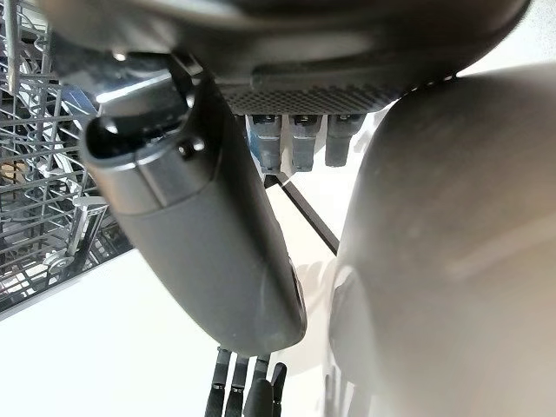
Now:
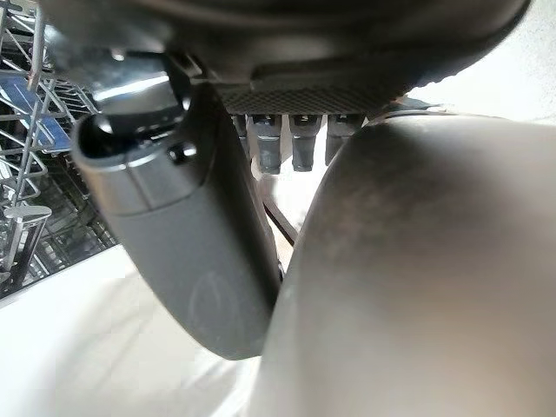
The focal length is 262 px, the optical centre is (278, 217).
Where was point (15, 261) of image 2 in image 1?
[77, 248]
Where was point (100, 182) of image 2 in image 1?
on the gripper
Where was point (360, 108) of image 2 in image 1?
on the gripper
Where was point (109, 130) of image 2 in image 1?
on the gripper
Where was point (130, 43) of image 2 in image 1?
on the gripper
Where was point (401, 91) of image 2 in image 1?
on the gripper
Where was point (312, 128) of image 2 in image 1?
on the gripper
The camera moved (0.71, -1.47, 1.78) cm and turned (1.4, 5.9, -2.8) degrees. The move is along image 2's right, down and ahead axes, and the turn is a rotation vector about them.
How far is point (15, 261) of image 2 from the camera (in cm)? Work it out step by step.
Same point in image 1: (77, 248)
Lens distortion: small
Corrected for the turn = (77, 248) rotated by (-1.4, -5.9, 2.8) degrees = (28, 246)
Parallax in y = 246 - 261 = -15 px
Pixels from centre = 246 - 217 = 29 px
Depth = (focal length · move down - pixels from centre · move ahead) / parallax = (262 · (-1.47) - 29 · 1.78) / (-15) = (-385.14 - 51.62) / (-15) = -436.76 / (-15) = 29.1 cm
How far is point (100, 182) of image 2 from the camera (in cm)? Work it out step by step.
Same point in image 1: it moves with the camera, so can't triangulate
Depth ≈ 4.9 cm
